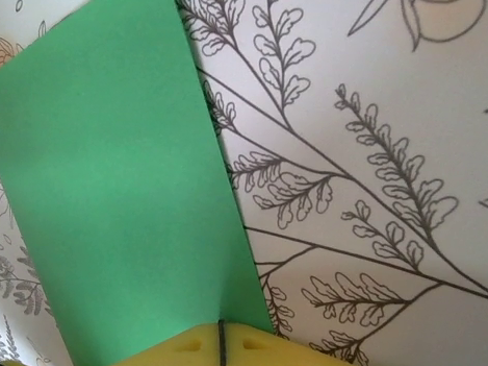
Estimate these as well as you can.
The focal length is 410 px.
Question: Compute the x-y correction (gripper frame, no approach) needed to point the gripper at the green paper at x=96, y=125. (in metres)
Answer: 0.031 left and 0.043 up

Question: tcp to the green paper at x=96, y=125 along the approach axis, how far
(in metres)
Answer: 0.028

